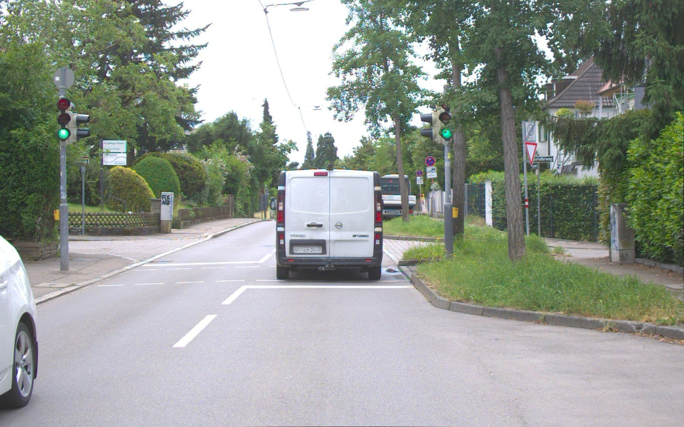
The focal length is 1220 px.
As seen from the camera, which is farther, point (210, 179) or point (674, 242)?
point (210, 179)

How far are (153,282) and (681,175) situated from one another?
928cm

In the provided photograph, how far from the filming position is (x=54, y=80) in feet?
86.9

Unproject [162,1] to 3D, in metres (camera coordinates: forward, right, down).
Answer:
(68.10, -9.87, -11.54)

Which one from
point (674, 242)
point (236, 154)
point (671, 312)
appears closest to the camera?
point (671, 312)

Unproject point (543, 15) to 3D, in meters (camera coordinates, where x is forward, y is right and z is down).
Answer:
(16.66, 2.78, -2.62)

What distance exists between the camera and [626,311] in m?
13.2

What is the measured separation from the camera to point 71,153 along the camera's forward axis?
2621 cm

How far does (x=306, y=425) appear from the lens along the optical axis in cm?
806

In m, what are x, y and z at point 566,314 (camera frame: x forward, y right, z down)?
(13.79, 2.57, 1.18)

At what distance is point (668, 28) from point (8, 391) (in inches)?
661

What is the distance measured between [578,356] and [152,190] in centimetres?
3735

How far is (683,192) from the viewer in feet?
64.8

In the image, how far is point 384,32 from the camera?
4331 cm

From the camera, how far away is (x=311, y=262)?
20.1 metres

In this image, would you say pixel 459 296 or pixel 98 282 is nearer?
pixel 459 296

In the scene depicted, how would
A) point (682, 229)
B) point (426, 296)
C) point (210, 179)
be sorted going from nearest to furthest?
point (426, 296) < point (682, 229) < point (210, 179)

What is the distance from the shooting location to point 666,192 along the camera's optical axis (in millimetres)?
20655

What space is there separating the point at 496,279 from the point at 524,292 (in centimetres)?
105

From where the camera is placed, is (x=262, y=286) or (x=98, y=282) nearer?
(x=262, y=286)

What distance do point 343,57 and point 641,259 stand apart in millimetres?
22091

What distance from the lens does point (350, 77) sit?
147ft

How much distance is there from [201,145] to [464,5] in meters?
55.4
